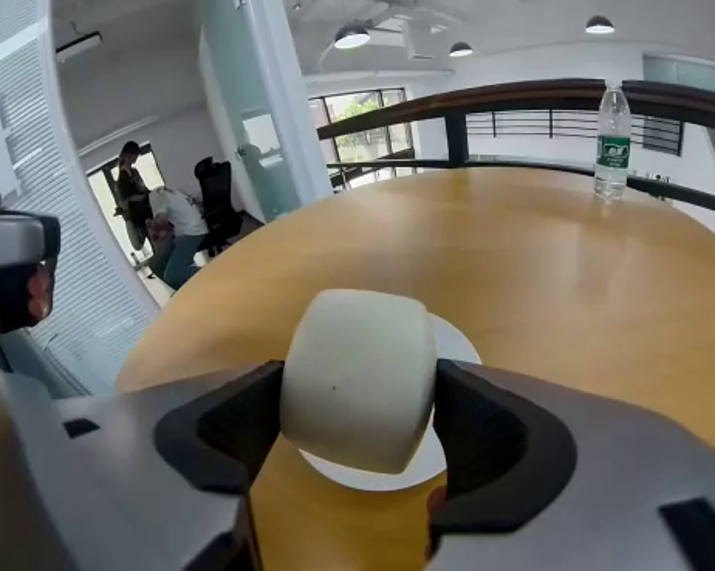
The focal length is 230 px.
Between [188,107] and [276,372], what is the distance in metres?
4.24

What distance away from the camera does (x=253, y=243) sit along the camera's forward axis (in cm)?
50.2

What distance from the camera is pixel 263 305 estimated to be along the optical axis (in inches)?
12.15

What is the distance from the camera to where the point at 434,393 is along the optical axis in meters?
0.08

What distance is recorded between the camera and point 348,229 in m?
0.43

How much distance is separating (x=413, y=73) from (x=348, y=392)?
255.60 inches

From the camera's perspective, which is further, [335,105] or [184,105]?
[335,105]

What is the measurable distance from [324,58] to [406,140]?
9.717 ft

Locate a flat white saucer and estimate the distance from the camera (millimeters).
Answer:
(460, 347), 186 millimeters

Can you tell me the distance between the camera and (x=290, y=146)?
97.3 centimetres

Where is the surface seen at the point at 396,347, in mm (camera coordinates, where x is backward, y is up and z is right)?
(-81, -22, 14)

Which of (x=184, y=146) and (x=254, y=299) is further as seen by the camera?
(x=184, y=146)

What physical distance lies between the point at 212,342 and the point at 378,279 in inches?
8.88

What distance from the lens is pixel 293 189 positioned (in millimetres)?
1144

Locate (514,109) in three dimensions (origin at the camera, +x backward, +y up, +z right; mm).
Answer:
(-424, 443, 414)

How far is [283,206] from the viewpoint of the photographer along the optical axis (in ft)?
4.54

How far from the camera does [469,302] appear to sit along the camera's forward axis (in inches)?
8.91

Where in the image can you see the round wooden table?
[596,288]

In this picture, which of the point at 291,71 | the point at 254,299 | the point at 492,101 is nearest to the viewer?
the point at 254,299
